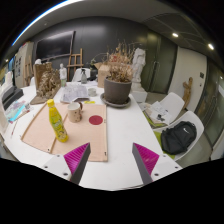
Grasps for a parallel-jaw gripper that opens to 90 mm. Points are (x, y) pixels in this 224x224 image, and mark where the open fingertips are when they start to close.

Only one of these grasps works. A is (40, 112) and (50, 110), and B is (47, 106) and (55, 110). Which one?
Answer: B

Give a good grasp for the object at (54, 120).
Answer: [[46, 109], [57, 107]]

